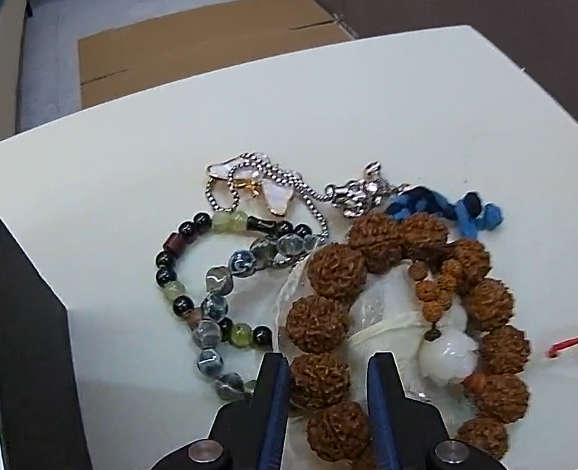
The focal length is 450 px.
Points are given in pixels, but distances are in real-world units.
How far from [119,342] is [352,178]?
0.386ft

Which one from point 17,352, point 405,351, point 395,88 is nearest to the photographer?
point 17,352

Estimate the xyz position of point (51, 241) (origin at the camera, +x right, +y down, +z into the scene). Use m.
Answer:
(-0.101, 0.002, 0.171)

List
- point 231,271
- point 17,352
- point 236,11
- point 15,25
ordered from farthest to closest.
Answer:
point 236,11, point 15,25, point 231,271, point 17,352

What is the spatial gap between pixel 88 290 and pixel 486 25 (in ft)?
2.394

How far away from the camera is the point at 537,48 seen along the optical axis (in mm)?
559

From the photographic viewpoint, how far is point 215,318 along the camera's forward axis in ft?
0.479

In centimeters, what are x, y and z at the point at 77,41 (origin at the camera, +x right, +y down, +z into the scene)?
(-58.7, -53.0, 104.9)

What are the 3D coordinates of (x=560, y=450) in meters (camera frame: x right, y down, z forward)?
(0.096, 0.078, 0.125)

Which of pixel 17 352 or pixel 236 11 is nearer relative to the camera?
pixel 17 352

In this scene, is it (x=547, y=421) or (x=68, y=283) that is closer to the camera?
(x=547, y=421)

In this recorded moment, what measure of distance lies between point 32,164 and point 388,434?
20.4cm

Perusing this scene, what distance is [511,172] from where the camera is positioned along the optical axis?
0.199 m

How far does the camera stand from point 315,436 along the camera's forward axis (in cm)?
11.4

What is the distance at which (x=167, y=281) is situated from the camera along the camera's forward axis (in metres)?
0.159

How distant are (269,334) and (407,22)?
866 millimetres

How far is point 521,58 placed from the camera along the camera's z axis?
23.54 inches

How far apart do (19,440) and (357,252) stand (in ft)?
0.354

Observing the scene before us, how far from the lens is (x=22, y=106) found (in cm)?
89.6

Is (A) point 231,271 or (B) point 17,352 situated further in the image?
(A) point 231,271

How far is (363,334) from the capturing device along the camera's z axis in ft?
0.415

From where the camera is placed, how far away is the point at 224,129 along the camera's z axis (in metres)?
0.209

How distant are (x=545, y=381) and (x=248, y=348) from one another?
4.36 inches
